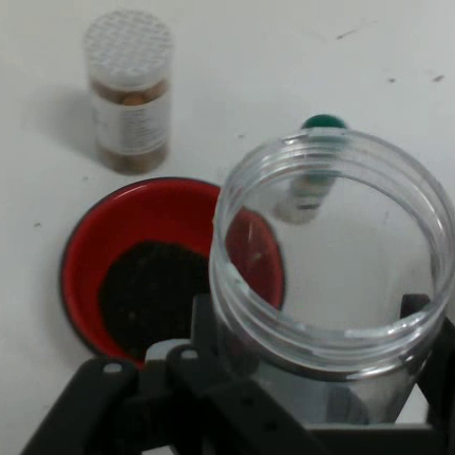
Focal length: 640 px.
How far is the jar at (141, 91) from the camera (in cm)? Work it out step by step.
True size ≈ 5.8 cm
Opposite edges: (90, 91), (169, 91)
Apparent size = 169 − 90 = 79 px
Distance from the camera = focal length × true size / apparent size = 640 × 5.8 / 79 = 47.0 cm
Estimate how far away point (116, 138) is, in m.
0.495
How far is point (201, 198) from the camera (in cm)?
47.5
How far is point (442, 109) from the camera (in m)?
0.604
